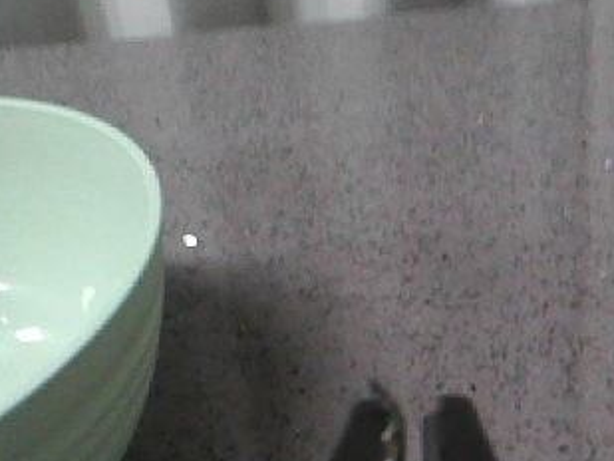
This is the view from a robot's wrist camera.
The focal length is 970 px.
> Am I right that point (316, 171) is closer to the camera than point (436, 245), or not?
nope
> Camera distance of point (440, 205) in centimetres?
42.9 cm
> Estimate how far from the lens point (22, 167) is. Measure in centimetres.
34.1 cm
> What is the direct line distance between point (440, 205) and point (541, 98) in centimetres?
11.6 cm
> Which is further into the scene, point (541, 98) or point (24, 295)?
point (541, 98)
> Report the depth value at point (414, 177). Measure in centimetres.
45.1 cm
